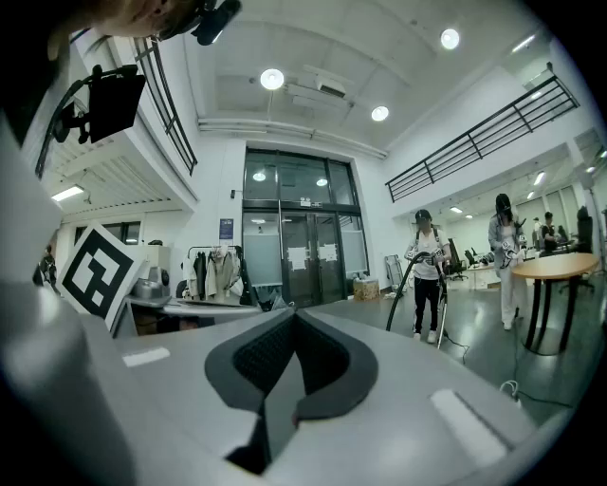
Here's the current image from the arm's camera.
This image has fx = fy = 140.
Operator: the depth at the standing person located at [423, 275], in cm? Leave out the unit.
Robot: 134
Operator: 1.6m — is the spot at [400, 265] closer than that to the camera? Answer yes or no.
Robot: no
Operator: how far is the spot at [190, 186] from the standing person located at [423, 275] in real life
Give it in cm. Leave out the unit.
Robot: 389
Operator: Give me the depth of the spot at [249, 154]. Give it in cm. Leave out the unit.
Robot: 359
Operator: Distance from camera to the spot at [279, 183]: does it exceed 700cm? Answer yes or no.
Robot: no
